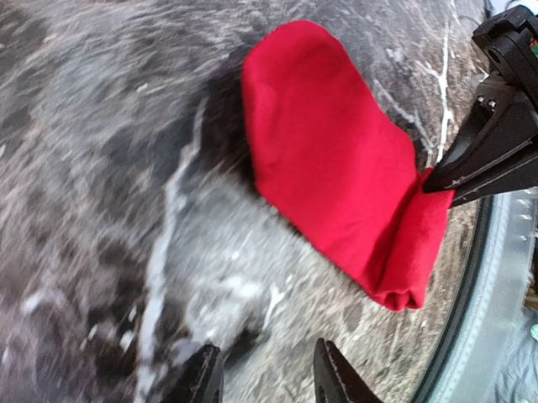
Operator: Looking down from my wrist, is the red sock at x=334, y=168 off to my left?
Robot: No.
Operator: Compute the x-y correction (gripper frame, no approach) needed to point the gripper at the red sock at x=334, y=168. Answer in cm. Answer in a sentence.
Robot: The in-plane displacement from the gripper axis to the red sock at x=334, y=168 amounts to 2.7 centimetres to the right and 5.2 centimetres up.
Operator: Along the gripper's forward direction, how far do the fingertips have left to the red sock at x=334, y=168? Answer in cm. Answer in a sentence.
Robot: Moving straight along its axis, the tool tip reaches the level of the red sock at x=334, y=168 after 4.5 centimetres.
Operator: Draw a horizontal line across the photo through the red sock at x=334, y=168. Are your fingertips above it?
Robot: No.
